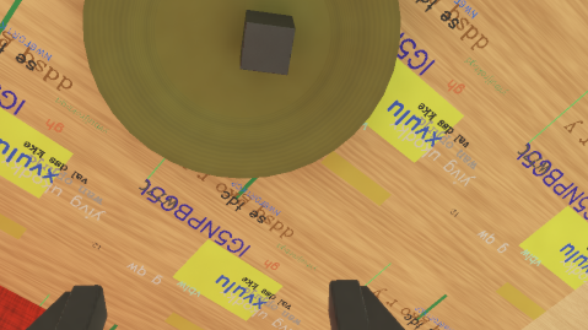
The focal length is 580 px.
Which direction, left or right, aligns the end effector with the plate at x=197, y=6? I'm going with left.
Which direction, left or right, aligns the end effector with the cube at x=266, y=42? I'm going with right.
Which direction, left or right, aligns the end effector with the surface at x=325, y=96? I'm going with right.
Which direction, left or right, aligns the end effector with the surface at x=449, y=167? I'm going with right.
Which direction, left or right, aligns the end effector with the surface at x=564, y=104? I'm going with right.
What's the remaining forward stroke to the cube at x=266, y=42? 23.1 cm from the fingertips.
